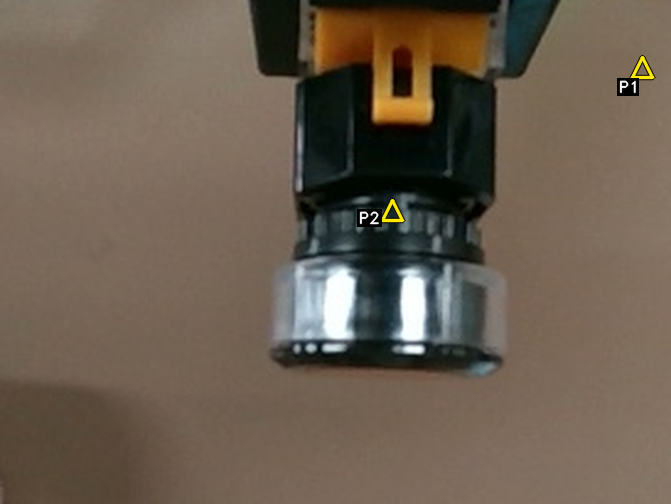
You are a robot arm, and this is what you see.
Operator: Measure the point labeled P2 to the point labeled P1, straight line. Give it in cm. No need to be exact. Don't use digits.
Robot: Sixty centimetres
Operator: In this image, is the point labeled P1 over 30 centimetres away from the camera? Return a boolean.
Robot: True
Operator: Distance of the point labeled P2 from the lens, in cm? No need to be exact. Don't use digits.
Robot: Thirteen centimetres
